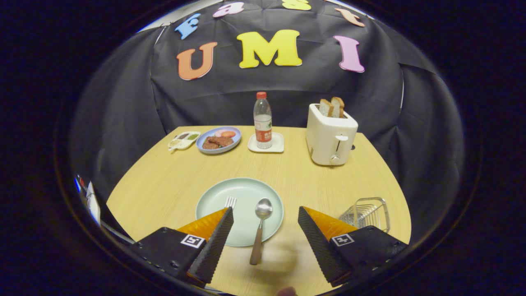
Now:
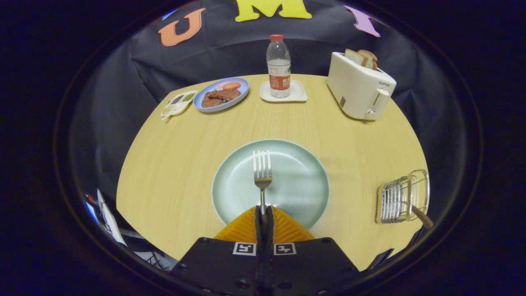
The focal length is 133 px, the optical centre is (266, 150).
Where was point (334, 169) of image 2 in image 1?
[294, 204]
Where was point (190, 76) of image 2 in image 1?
[197, 116]
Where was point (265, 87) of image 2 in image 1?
[253, 139]
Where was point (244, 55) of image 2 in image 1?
[242, 106]
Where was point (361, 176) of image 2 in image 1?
[319, 211]
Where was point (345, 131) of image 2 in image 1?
[311, 175]
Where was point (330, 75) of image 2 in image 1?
[308, 127]
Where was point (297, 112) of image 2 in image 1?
[273, 160]
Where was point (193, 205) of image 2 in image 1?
[180, 217]
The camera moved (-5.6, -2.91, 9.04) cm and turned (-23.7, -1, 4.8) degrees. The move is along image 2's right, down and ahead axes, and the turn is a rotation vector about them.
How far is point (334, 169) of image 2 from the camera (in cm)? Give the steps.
In image 1: (294, 204)
Lens distortion: too large to triangulate
Depth ~ 23.7 cm
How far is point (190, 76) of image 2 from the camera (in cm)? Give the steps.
In image 1: (197, 116)
Lens distortion: too large to triangulate
Depth ~ 54.1 cm
